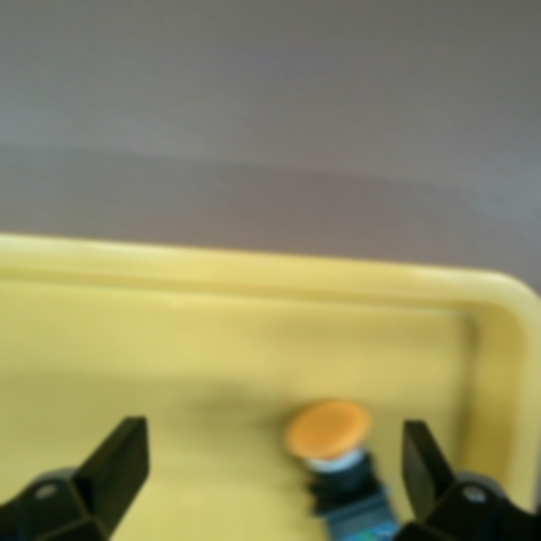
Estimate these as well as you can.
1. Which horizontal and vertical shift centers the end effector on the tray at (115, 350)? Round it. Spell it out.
three inches left; one inch up
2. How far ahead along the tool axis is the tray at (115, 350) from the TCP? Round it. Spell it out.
two inches
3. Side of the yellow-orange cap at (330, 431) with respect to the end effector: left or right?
right
